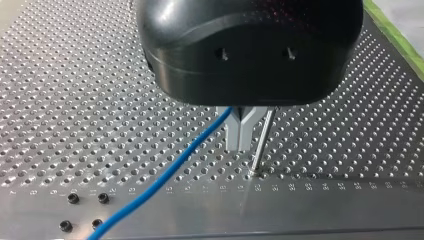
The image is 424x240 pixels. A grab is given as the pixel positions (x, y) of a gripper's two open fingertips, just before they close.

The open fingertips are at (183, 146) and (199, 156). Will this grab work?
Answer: Yes

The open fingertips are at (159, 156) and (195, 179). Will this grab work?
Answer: Yes

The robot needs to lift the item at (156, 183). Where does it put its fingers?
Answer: [[170, 157], [190, 170]]

